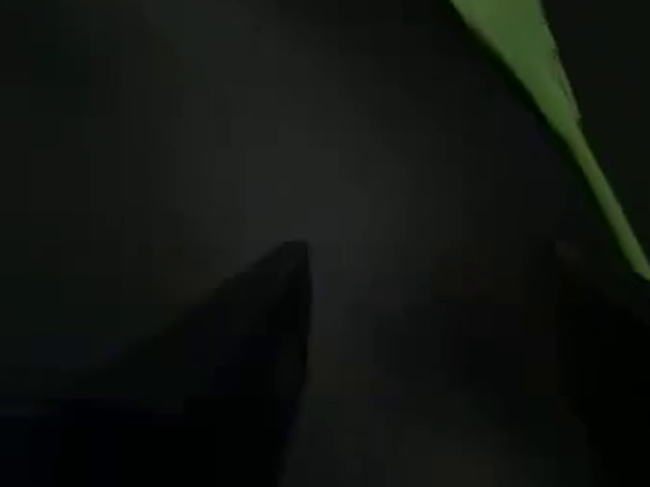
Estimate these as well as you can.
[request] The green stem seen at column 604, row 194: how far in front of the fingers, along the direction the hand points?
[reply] Roughly 59 millimetres ahead of the tips.
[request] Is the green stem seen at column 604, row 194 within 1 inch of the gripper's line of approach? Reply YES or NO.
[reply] NO
